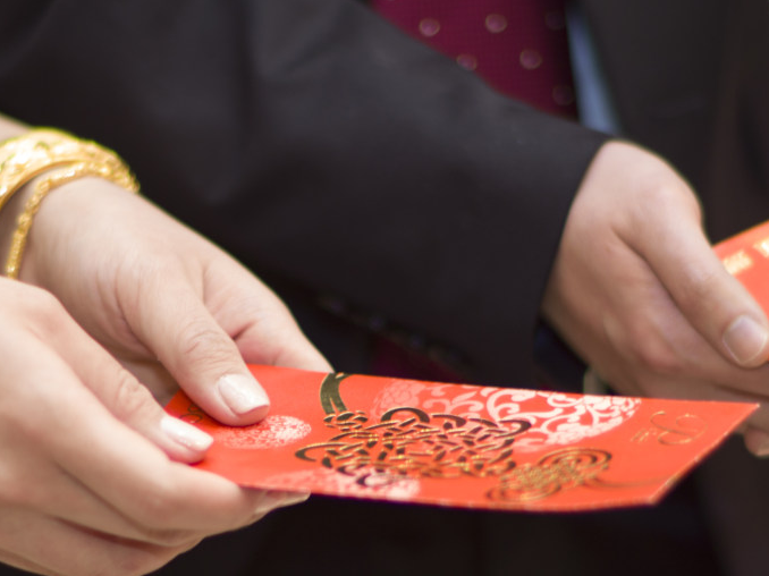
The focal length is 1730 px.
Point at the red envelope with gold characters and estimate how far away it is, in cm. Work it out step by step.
Pixel: (465, 442)
Endpoints: (166, 411), (719, 442)
Size in the image = √((719 − 166)² + (442 − 411)²) = 554 px
Physical size ≈ 15.9 cm
Depth = focal length × physical size ÷ size in the image = 1730 × 15.9 ÷ 554 = 49.7 cm
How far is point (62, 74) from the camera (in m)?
0.605
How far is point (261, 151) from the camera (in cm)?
58.3
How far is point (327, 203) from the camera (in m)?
0.586
